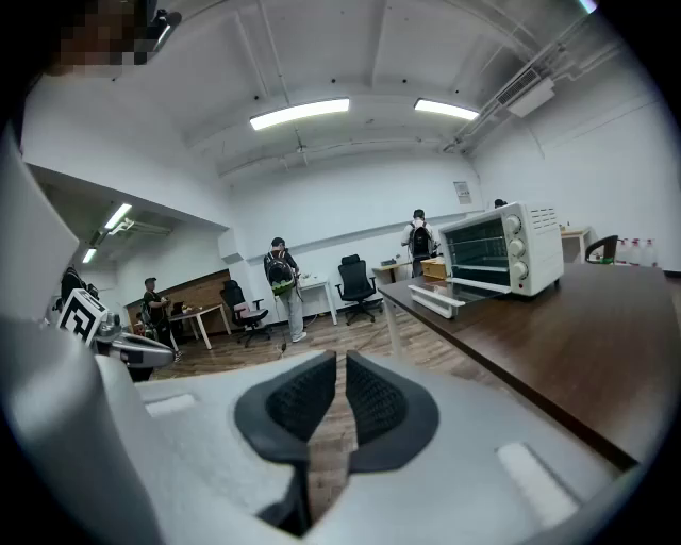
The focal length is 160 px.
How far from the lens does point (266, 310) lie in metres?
2.663

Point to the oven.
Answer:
(500, 250)

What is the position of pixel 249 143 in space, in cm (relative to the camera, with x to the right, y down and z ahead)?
(-154.1, -218.3, 200.9)

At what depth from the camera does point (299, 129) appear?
6.721 ft

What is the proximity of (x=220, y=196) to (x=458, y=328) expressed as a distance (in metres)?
3.587

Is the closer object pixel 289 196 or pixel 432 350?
pixel 432 350

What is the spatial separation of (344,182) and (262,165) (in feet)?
5.242

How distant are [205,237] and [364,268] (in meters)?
3.306

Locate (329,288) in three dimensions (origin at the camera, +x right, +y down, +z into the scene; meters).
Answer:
(-0.227, 0.265, 2.825)

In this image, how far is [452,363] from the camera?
1.023 metres

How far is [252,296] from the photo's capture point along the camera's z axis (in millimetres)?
2866

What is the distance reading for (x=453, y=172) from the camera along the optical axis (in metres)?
2.871

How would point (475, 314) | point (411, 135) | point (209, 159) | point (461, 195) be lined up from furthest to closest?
point (461, 195) > point (411, 135) > point (209, 159) > point (475, 314)

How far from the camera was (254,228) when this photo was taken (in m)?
2.832

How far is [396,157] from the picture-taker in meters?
2.813

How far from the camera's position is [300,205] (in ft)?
9.295

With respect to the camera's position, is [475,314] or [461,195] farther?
[461,195]

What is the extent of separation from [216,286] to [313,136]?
349.1 cm
